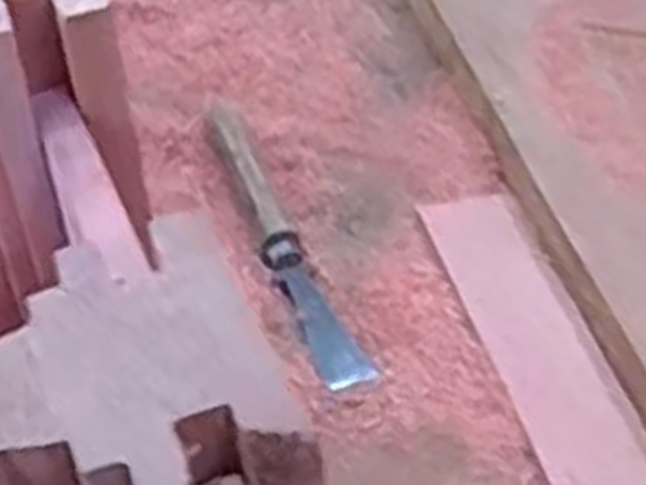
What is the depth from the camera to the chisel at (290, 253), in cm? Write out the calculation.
Edge pixels: (207, 109), (355, 387)
True span parallel to the image plane ≈ 23.1 cm
Apparent span = √((355 − 207)² + (387 − 109)²) = 315 px
Focal length ≈ 1290 px
Depth = focal length × true span ÷ apparent span = 1290 × 23.1 ÷ 315 = 94.6 cm
